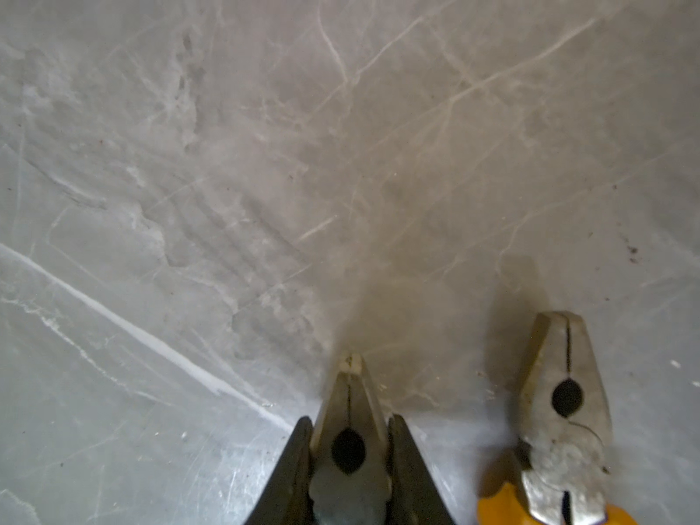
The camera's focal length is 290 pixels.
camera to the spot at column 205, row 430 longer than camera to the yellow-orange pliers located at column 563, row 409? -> yes
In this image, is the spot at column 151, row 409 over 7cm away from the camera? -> yes
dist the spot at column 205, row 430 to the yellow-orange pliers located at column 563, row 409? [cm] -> 12.3
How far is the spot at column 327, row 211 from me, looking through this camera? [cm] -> 10.5
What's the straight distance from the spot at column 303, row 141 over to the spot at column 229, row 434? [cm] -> 10.6
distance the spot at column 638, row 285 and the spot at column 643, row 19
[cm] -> 7.8
